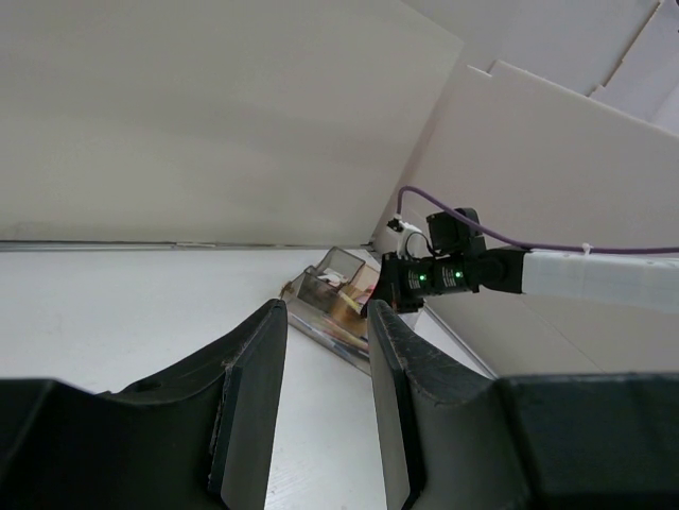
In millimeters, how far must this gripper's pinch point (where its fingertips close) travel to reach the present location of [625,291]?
447

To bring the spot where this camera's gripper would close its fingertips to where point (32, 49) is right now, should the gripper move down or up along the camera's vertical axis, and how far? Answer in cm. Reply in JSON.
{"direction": "up", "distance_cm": 28.4}

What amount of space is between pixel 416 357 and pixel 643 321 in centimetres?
81.4

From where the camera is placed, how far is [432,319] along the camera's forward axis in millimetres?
971

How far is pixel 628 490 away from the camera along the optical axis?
29 millimetres

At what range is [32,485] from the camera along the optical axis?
0.033m

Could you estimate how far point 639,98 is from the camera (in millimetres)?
1446

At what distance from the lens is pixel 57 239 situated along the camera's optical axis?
2.233 feet

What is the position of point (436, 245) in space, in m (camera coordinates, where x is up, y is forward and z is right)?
(0.022, 0.609, 0.138)

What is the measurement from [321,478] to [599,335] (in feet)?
1.910

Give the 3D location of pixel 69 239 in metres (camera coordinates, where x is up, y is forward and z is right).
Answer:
(0.036, 0.691, -0.459)

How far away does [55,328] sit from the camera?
0.542 metres

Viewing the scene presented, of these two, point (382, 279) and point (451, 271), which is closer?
point (451, 271)

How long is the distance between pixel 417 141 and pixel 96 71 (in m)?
0.713

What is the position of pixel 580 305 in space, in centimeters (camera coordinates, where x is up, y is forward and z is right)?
(-8.5, 79.5, 46.0)

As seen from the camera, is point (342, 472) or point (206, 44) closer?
point (342, 472)

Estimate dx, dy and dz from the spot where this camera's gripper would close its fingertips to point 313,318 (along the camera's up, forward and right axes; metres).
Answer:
(-0.090, 0.626, -0.048)

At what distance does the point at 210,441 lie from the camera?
0.064 metres

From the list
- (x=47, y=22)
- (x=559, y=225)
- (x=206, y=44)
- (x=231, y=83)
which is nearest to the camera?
(x=47, y=22)

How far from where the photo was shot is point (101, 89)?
0.588 meters

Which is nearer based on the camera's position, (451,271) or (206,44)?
(451,271)

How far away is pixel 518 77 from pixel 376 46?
31.2cm

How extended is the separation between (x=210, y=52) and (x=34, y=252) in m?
0.414

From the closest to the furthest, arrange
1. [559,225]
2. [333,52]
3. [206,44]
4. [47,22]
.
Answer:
1. [47,22]
2. [206,44]
3. [333,52]
4. [559,225]

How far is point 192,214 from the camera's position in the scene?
2.621ft

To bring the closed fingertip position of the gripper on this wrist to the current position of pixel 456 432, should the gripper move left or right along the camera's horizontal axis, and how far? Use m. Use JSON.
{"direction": "right", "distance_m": 0.019}

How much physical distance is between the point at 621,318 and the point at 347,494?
580 mm
